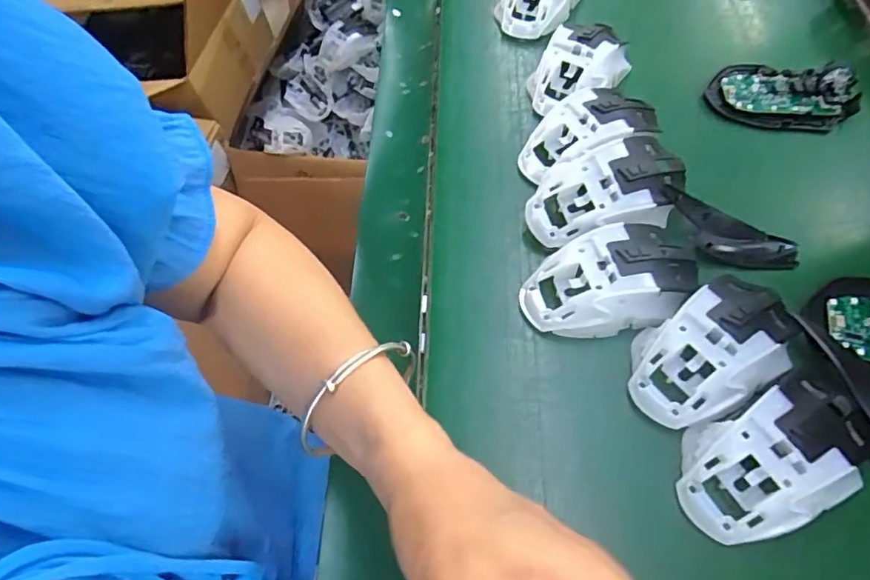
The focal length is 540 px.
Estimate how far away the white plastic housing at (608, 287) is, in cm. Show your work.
Edges: (518, 302), (696, 260)
True size ≈ 11.9 cm
Size in pixels = √((696 - 518)² + (302 - 260)²) = 183 px
Depth = focal length · true size / size in pixels = 540 · 11.9 / 183 = 35.1 cm
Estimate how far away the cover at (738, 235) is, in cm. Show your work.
Edges: (664, 195), (797, 257)
True size ≈ 10.2 cm
Size in pixels = √((797 - 664)² + (257 - 195)²) = 147 px
Depth = focal length · true size / size in pixels = 540 · 10.2 / 147 = 37.5 cm
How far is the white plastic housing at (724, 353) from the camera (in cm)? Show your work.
Edges: (637, 408), (781, 300)
True size ≈ 10.8 cm
Size in pixels = √((781 - 637)² + (408 - 300)²) = 180 px
Depth = focal length · true size / size in pixels = 540 · 10.8 / 180 = 32.4 cm
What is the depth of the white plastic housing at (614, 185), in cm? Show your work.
Edges: (525, 205), (685, 174)
True size ≈ 11.6 cm
Size in pixels = √((685 - 525)² + (205 - 174)²) = 163 px
Depth = focal length · true size / size in pixels = 540 · 11.6 / 163 = 38.4 cm
